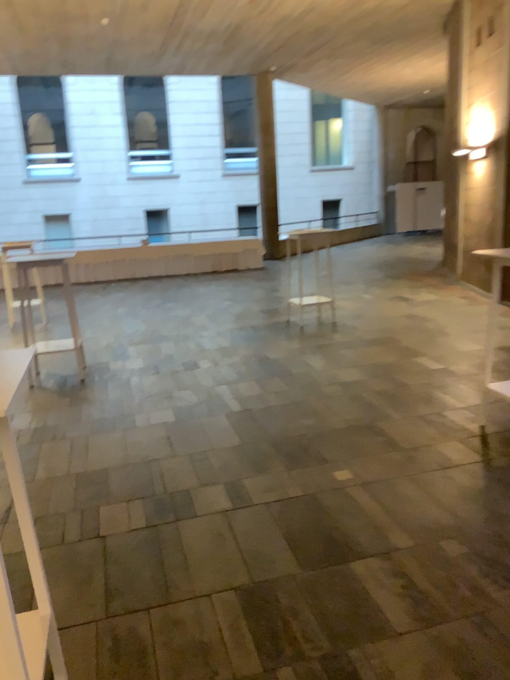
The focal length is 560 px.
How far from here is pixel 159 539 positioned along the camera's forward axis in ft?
8.81

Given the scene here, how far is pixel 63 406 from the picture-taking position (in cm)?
448

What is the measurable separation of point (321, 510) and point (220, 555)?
60cm

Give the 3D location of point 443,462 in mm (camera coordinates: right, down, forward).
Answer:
(1110, 759, 3293)

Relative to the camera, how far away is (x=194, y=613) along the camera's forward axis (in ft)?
7.21

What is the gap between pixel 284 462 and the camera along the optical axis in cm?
342

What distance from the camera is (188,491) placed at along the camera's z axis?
3133 millimetres

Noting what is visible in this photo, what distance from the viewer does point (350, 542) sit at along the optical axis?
2600 millimetres

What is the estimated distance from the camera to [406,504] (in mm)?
2877

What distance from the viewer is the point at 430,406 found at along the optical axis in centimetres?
412

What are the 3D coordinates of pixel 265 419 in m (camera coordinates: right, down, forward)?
(0.08, 0.63, 4.06)

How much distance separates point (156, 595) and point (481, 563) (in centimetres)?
137

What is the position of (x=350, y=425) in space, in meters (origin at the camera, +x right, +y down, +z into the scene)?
(0.67, 0.64, 3.90)

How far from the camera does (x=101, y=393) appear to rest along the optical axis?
4742mm

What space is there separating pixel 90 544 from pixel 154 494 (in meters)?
0.52

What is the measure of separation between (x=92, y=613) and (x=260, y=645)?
0.68 meters

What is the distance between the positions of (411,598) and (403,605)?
60mm
